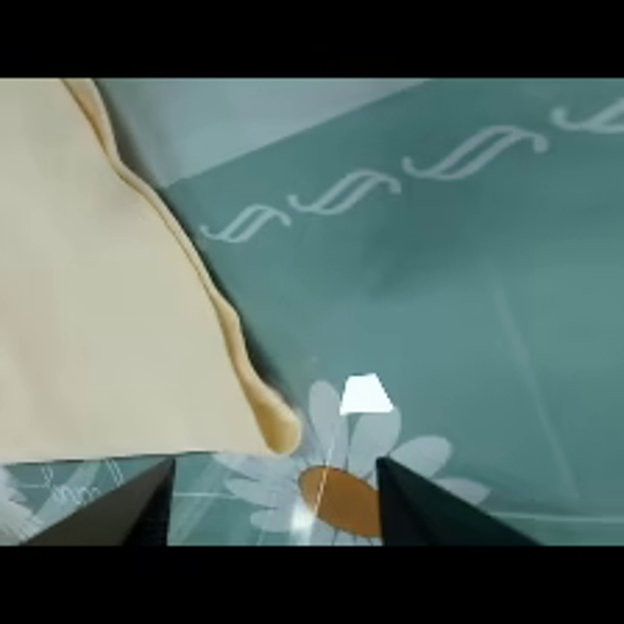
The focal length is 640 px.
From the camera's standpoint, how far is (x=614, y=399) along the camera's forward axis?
0.625ft

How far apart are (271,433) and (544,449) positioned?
0.333ft

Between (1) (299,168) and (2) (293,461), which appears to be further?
(2) (293,461)

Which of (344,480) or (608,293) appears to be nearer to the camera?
(608,293)

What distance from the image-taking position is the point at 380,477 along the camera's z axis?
0.619ft

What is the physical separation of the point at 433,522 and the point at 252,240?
11.4cm

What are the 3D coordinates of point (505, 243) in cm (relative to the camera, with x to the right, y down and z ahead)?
(6.5, -2.9, 17.7)

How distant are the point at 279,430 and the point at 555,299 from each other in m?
0.117

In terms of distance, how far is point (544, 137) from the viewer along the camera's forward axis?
0.151 metres

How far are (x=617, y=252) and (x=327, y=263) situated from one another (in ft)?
0.271

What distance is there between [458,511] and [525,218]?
0.079 m

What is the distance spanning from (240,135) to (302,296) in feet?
0.193

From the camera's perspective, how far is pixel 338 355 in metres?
0.233

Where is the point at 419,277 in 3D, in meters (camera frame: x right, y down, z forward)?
(0.046, -0.021, 0.197)

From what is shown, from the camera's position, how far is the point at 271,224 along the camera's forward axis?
207 millimetres

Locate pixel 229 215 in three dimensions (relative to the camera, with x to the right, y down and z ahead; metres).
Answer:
(-0.014, -0.045, 0.217)

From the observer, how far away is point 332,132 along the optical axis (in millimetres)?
176

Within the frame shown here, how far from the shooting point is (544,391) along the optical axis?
0.201m

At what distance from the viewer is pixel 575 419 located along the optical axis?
0.661 feet

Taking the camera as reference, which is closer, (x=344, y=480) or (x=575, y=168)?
(x=575, y=168)

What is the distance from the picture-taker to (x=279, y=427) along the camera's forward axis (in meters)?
0.254
